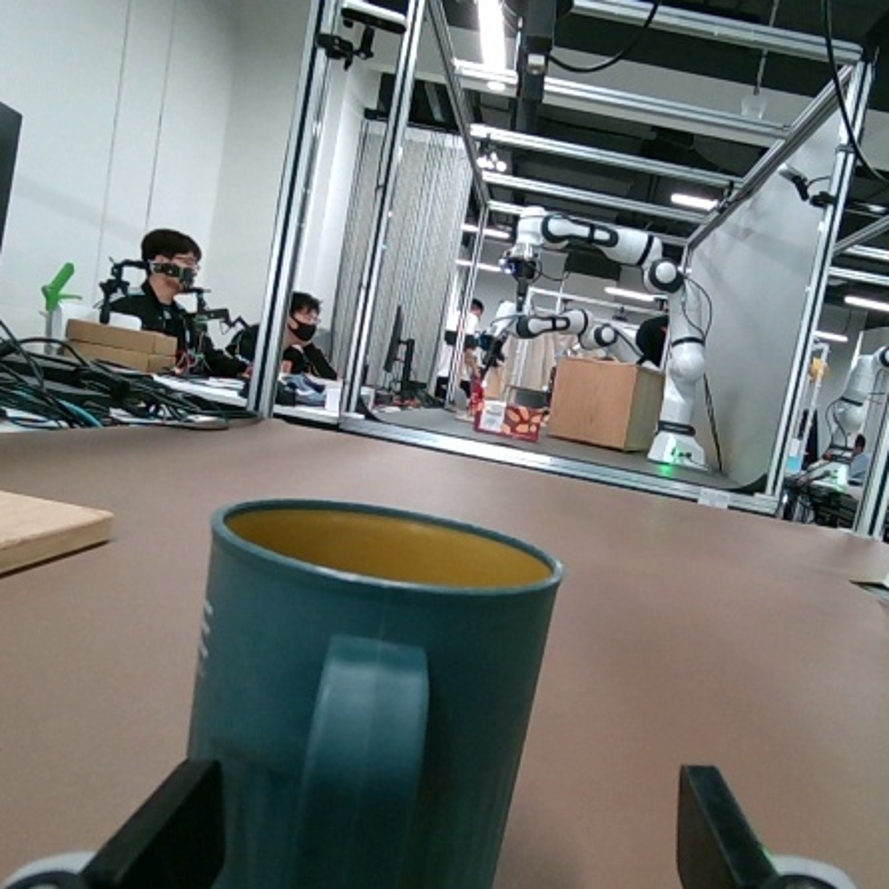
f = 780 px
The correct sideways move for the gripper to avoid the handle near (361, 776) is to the right.
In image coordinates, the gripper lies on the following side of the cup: right.
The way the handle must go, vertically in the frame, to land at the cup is up.
